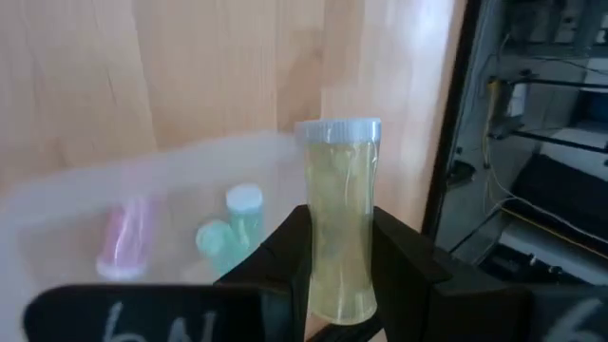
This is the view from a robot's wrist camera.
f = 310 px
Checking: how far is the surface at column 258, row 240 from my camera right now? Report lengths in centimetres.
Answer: 27.4
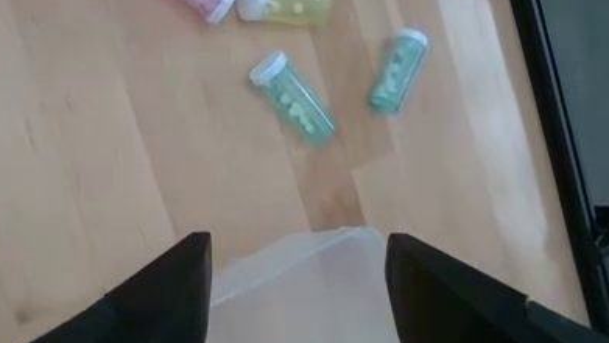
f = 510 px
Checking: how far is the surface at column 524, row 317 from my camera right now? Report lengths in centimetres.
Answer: 6.8
